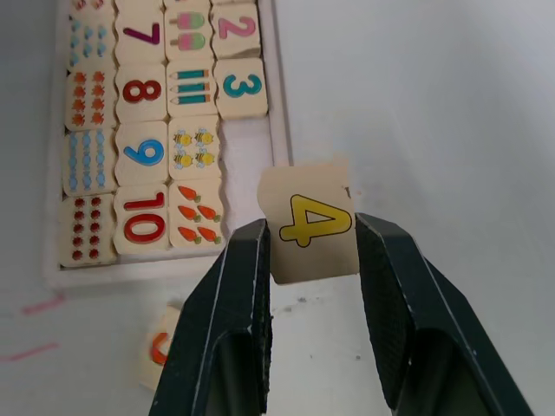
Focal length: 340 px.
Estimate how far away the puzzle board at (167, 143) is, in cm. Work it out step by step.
Real size ~ 12.9 cm
Edges: (49, 143), (287, 143)
Apparent size = 287 - 49 = 238 px
Distance from the camera = focal length * real size / apparent size = 340 * 12.9 / 238 = 18.4 cm
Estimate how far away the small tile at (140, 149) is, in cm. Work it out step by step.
Real size ~ 3.4 cm
Edges: (140, 123), (142, 184)
Apparent size = sqrt((142 - 140)**2 + (184 - 123)**2) = 61 px
Distance from the camera = focal length * real size / apparent size = 340 * 3.4 / 61 = 19.0 cm
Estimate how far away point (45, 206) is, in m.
0.176
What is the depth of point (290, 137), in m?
0.189
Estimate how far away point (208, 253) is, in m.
0.173
